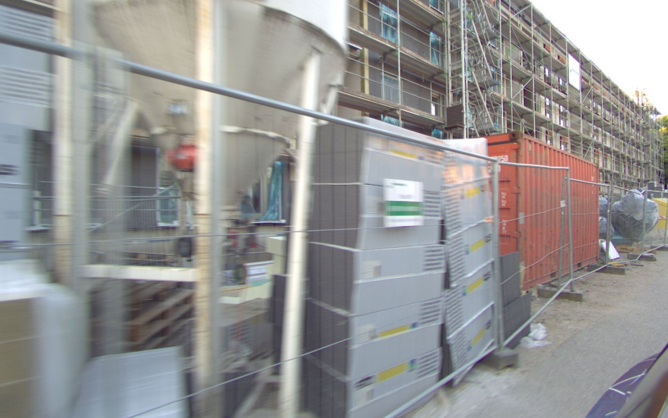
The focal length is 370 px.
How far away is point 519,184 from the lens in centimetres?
606

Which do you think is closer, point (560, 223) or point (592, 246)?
point (560, 223)

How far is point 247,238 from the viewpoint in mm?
3452

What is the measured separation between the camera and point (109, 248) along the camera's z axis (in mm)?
7684

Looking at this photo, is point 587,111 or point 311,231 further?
point 587,111

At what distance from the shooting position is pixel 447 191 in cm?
311

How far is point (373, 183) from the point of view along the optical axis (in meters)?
2.29

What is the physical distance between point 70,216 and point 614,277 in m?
9.40

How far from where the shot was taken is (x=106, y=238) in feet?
25.1

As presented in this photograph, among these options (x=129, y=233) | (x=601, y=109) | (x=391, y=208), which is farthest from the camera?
(x=601, y=109)

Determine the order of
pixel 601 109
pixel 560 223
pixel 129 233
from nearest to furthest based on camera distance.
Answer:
pixel 560 223
pixel 129 233
pixel 601 109

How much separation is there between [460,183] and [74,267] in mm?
4303

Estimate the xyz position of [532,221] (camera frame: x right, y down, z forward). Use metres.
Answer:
(3.38, 0.20, 6.32)

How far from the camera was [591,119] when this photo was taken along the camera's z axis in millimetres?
33122

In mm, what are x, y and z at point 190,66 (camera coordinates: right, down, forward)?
(-489, -469, 1241)

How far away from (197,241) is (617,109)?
45.8m

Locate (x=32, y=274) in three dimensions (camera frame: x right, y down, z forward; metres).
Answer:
(-5.70, 1.19, 6.84)

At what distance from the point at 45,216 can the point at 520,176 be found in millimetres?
6109

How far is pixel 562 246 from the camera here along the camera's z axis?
7.49 meters

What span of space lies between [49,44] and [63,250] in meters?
1.76

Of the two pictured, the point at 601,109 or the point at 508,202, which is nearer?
the point at 508,202

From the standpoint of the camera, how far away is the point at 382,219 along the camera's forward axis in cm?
246

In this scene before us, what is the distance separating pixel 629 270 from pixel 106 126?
1056cm
